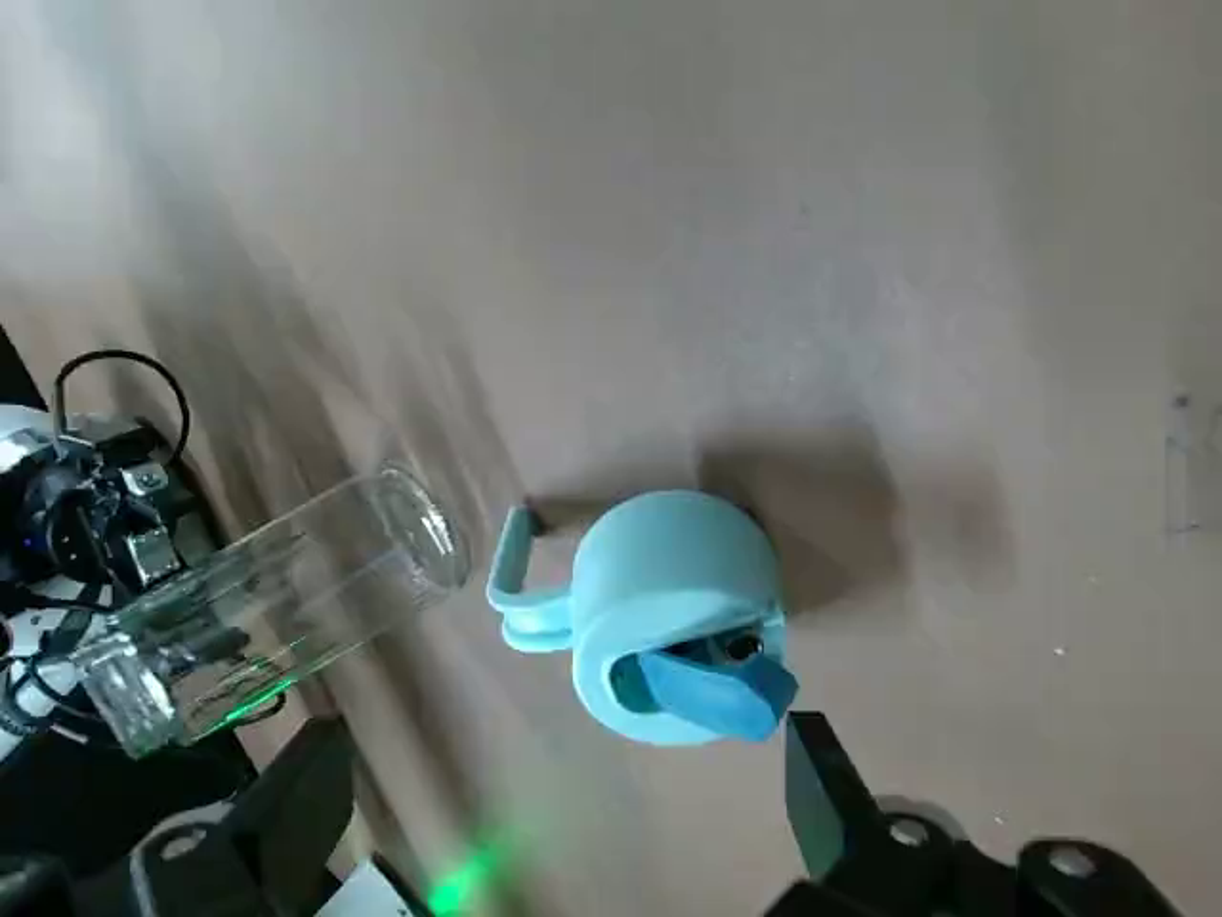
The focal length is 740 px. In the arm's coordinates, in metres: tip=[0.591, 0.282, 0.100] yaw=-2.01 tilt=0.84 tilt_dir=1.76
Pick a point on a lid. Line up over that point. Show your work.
Lid: pixel (673, 618)
Going straight down, the gripper lands at: (721, 590)
Offset right in the image ≈ -0.007 m
Offset up in the image ≈ -0.007 m
Image right, in the arm's axes = (cos(yaw), sin(yaw)) = (cos(-2.01), sin(-2.01)) = (-0.425, -0.905)
Image up, in the arm's axes = (-sin(yaw), cos(yaw)) = (0.905, -0.425)
Move = offset right × image right + offset up × image up = -0.007 × (-0.425, -0.905) + (-0.007) × (0.905, -0.425) = (-0.003, 0.009) m
New position = tip + move = (0.591, 0.282) + (-0.003, 0.009) = (0.588, 0.291) m
Distance to move = √((-0.003)² + 0.009²) = 0.009 m
Lined up to begin with (within 0.02 m)? 0.009 < 0.02, so yes
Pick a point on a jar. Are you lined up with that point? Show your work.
Jar: pixel (287, 593)
Going straight down, the gripper lands at: (721, 590)
Offset right in the image ≈ -0.198 m
Offset up in the image ≈ -0.095 m
Image right, in the arm's axes = (cos(yaw), sin(yaw)) = (cos(-2.01), sin(-2.01)) = (-0.425, -0.905)
Image up, in the arm's axes = (-sin(yaw), cos(yaw)) = (0.905, -0.425)
Move = offset right × image right + offset up × image up = -0.198 × (-0.425, -0.905) + (-0.095) × (0.905, -0.425) = (-0.002, 0.220) m
New position = tip + move = (0.591, 0.282) + (-0.002, 0.220) = (0.589, 0.502) m
Distance to move = √((-0.002)² + 0.220²) = 0.220 m
Lined up (within 0.02 m)? 0.220 ≥ 0.02, so no
